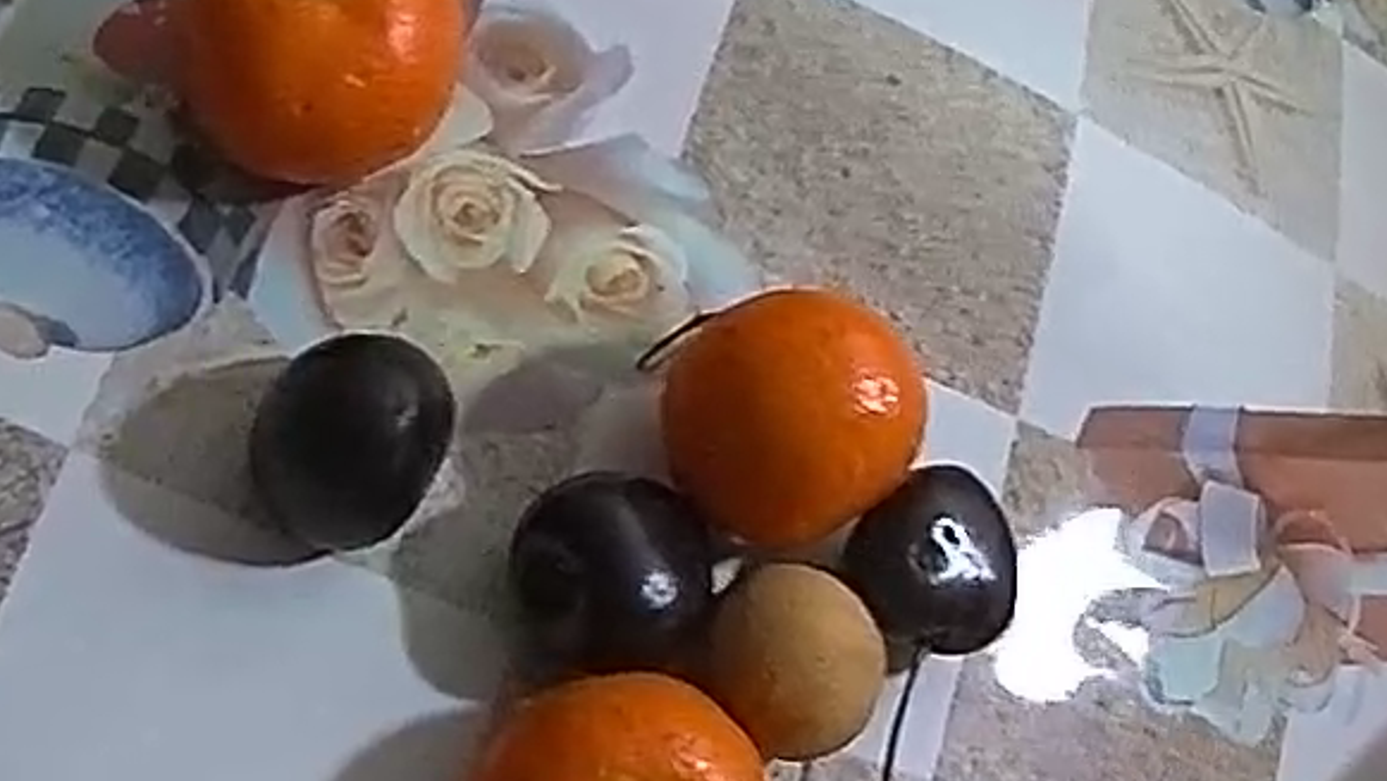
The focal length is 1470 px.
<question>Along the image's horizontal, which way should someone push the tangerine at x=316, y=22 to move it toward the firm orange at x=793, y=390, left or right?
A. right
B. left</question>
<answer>A</answer>
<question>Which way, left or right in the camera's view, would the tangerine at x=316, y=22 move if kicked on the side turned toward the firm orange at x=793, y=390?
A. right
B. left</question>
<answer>B</answer>
